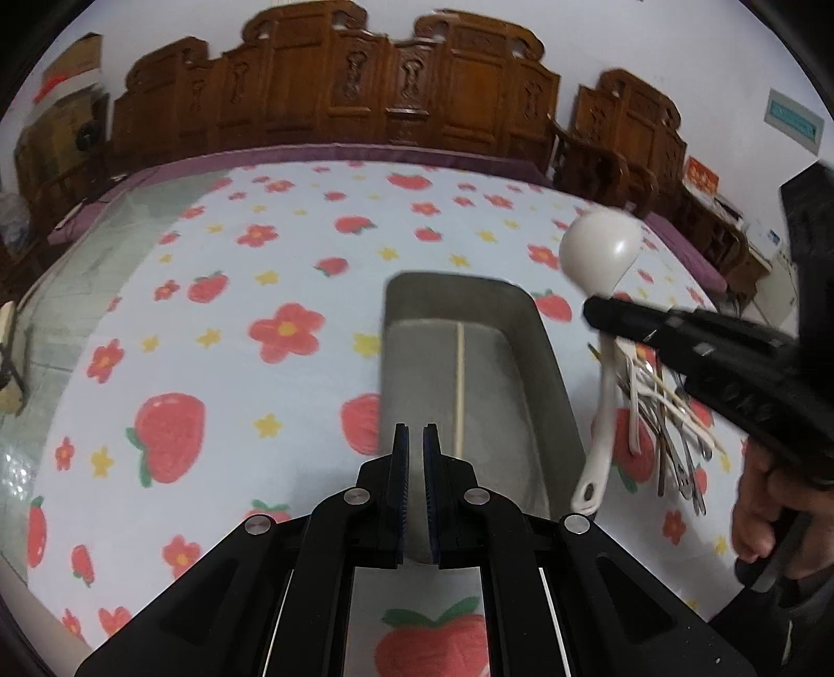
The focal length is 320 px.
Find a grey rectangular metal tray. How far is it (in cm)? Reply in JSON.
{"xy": [470, 365], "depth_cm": 26.7}
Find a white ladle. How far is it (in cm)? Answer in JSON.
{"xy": [600, 245], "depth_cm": 13.8}
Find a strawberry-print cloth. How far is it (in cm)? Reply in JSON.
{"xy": [221, 393], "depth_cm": 22.0}
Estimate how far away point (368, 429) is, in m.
0.22
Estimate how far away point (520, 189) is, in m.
0.58
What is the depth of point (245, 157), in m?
0.89
